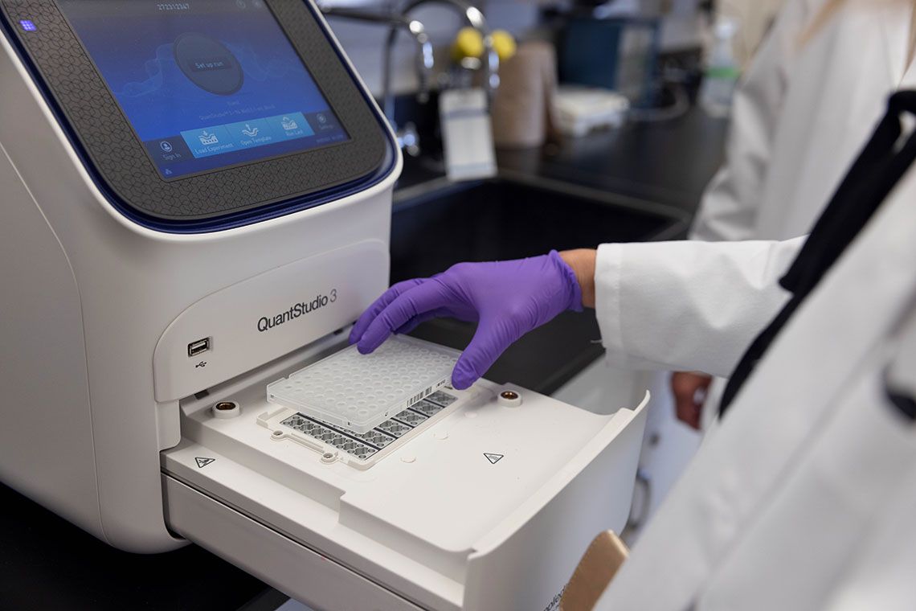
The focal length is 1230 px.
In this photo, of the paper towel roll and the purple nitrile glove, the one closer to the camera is the purple nitrile glove.
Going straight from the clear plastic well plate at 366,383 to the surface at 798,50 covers 73.9cm.
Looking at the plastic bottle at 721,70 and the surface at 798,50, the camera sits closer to the surface at 798,50.
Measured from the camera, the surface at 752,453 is 66.9cm away.
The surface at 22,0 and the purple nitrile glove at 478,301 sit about 40.7cm from each other.
